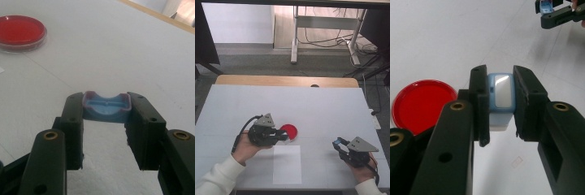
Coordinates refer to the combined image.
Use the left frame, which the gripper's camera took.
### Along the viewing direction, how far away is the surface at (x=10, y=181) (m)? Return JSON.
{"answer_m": 0.060}

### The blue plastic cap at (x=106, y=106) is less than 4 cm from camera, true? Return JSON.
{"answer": false}

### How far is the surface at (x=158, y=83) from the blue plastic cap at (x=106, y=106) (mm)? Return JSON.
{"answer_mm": 172}

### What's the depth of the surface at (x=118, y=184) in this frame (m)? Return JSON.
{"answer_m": 0.138}

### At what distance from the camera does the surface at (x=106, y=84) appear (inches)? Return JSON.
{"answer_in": 8.5}

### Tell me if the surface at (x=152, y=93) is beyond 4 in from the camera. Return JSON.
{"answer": true}

